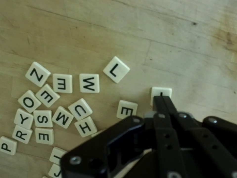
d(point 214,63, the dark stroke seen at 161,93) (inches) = 2.1
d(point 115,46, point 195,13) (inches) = 2.9
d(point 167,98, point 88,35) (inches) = 3.6
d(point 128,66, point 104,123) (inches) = 2.6
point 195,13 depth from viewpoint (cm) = 14.9
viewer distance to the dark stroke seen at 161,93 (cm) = 17.1
